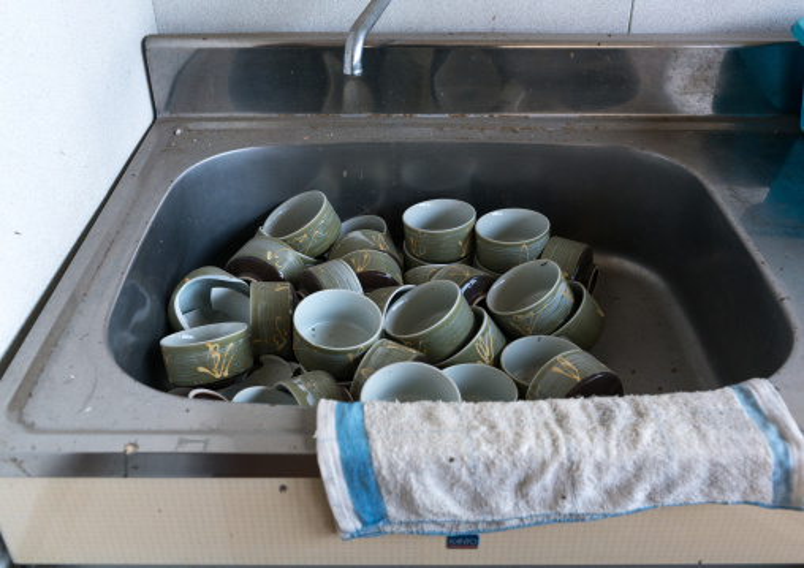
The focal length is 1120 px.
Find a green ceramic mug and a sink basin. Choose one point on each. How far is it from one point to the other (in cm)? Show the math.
Green ceramic mug: at (410, 385), depth ~ 95.1 cm
Sink basin: at (583, 195), depth ~ 118.6 cm
Difference across the image ~ 25.8 cm
Depth difference = 118.6 - 95.1 = 23.5 cm
Total distance = sqrt(difference across the image**2 + depth difference**2) = sqrt(25.8**2 + 23.5**2) = 34.9 cm
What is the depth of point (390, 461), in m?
0.81
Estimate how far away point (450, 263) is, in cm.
114.3
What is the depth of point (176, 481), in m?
0.82
